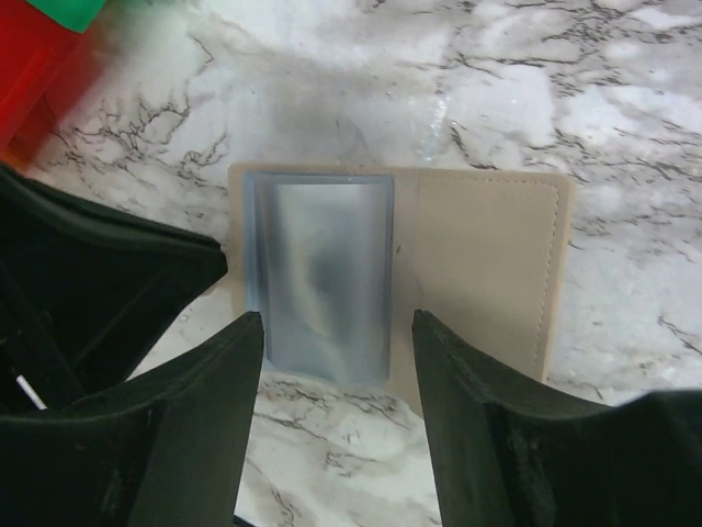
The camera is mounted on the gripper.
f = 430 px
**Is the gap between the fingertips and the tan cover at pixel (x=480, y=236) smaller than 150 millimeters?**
Yes

